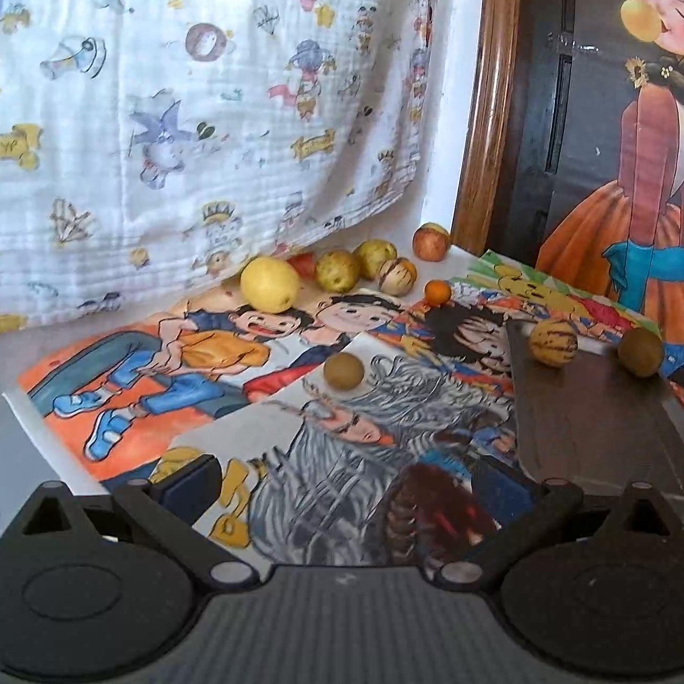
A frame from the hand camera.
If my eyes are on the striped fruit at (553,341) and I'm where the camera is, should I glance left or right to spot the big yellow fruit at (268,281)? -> Left
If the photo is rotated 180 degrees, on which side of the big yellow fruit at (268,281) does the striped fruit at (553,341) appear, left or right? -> Left
